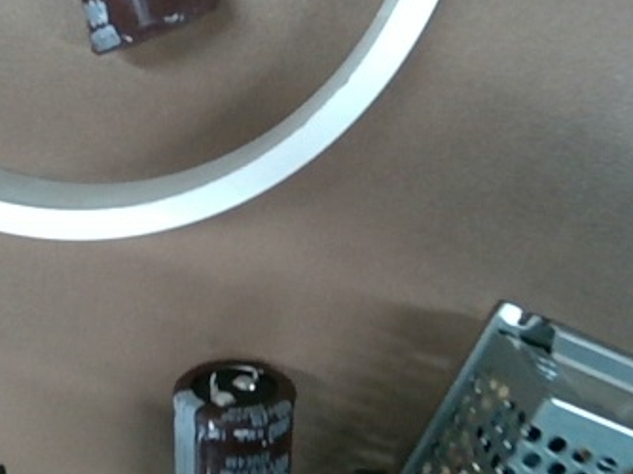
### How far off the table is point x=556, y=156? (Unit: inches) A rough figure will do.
around 0 inches

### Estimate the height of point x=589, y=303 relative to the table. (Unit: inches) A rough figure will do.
around 0 inches

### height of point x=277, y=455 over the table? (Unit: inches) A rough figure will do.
around 1 inch

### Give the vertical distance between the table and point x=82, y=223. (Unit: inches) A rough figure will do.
around 1 inch

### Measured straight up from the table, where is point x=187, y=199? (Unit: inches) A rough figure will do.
around 1 inch

